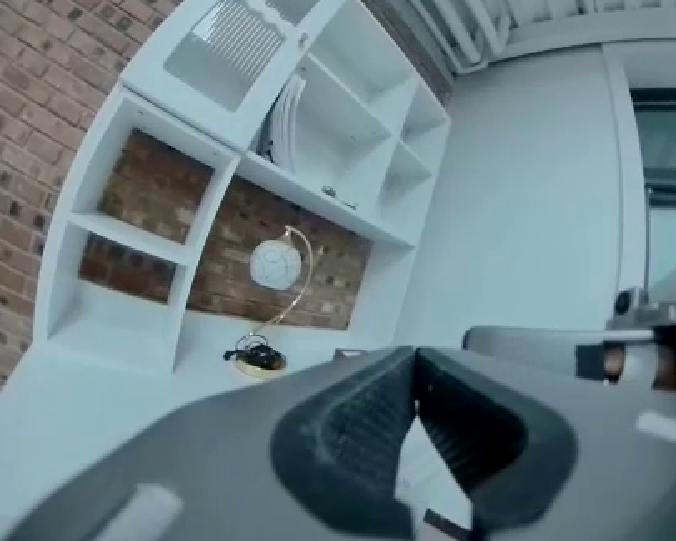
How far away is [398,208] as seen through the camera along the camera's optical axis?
40.58 inches

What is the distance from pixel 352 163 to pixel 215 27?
2.030 ft

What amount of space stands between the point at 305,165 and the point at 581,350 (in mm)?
924

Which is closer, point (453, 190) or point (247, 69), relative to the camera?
point (247, 69)

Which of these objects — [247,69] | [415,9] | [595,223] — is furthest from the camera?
[415,9]

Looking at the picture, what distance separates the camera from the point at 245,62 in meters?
0.455

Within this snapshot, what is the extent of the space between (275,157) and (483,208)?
967 mm

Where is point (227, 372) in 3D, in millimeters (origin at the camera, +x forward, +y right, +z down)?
(665, -294, 267)

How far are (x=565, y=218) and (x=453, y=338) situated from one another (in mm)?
725

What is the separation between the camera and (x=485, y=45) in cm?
98.4

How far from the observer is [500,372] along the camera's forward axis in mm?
71

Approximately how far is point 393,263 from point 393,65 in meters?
0.810

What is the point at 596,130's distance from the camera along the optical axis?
63.8 cm

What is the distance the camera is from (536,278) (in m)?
0.814

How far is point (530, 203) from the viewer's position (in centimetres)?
87.1

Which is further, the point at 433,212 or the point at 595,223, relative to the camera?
the point at 433,212

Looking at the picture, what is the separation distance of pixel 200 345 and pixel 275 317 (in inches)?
13.08

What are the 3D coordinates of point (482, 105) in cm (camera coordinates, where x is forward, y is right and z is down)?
(114.2, 84.1, -100.4)

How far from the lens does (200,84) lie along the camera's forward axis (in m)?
0.428

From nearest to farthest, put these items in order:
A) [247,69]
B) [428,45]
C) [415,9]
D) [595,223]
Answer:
[247,69] < [595,223] < [415,9] < [428,45]

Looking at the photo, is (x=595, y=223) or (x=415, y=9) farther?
(x=415, y=9)

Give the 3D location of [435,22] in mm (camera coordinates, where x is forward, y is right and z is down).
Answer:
(933, 469, -1417)

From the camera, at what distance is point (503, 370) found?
72 millimetres
